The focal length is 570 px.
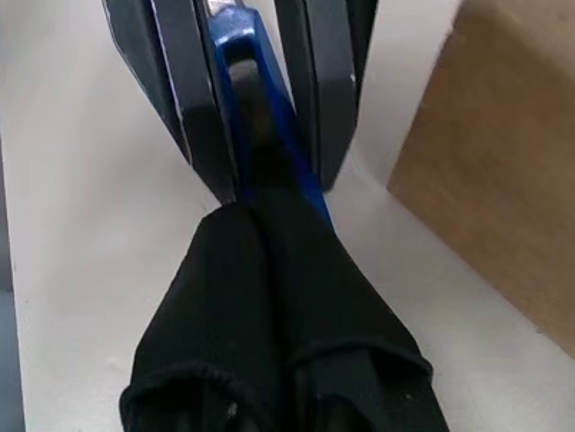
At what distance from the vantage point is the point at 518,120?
0.219 feet

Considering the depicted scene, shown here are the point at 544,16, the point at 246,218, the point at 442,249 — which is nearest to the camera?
the point at 544,16

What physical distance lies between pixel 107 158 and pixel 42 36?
0.04 m

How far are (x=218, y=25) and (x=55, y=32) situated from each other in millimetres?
50

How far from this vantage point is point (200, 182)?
12.1 centimetres

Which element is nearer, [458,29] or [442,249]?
[458,29]

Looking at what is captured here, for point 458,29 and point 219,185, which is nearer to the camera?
point 458,29

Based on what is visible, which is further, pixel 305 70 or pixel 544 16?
pixel 305 70

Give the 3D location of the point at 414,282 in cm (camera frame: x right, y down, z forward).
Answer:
(2.4, 1.3, 11.2)

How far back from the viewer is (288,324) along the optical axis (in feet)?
0.21

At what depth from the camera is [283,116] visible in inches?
4.40

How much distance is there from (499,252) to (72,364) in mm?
83

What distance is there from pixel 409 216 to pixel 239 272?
5.7 centimetres

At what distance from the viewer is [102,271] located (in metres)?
0.12

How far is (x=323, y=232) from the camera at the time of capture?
0.08m

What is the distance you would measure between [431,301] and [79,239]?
7.4 centimetres

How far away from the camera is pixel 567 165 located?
0.07 m

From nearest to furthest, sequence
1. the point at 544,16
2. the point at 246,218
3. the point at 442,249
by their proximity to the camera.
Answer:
the point at 544,16, the point at 246,218, the point at 442,249

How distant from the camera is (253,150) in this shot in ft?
0.36

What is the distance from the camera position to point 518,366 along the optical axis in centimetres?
10.8

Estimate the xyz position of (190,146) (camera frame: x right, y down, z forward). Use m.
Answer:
(-0.016, -0.012, 0.093)

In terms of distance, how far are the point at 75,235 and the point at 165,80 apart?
0.05 m

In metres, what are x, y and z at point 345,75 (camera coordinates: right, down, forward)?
(0.009, -0.023, 0.092)
